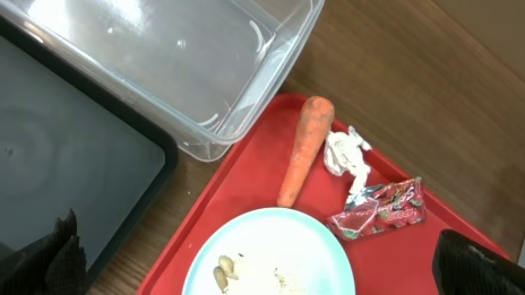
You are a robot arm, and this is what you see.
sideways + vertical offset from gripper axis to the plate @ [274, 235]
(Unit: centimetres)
1.6 centimeters right, then 20.7 centimeters down
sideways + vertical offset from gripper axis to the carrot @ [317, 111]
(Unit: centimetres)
6.2 centimeters right, then 9.2 centimeters down
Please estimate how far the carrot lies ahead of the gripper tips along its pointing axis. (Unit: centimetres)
28.6 centimeters
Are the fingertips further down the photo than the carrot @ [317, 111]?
yes
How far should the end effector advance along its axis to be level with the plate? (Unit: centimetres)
22.3 centimeters
